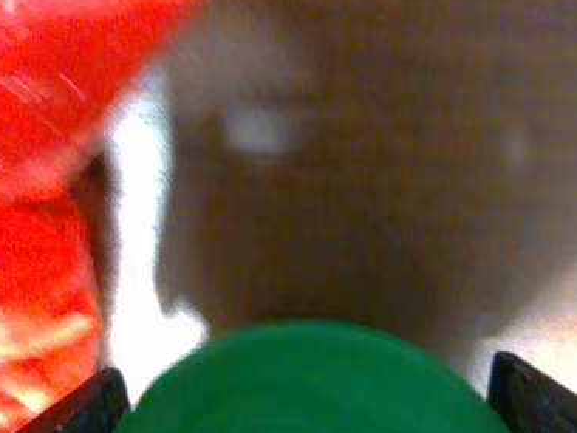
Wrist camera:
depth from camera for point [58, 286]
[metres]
0.09 metres
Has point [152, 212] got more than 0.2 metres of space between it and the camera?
No
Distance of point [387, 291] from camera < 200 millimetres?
Yes
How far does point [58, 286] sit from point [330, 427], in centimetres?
5 centimetres
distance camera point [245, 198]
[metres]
0.09 metres
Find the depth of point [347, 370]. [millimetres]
77 millimetres
